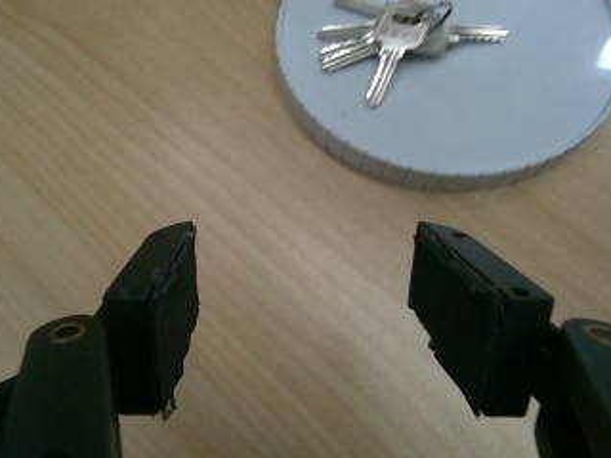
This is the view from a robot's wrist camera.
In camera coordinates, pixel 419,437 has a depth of 162 millimeters.
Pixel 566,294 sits 181 millimeters from the camera.
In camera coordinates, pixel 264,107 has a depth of 216 millimeters.
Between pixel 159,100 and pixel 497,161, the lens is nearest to pixel 497,161.
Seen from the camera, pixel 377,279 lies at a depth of 183 millimeters.
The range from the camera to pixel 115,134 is 210 millimeters.
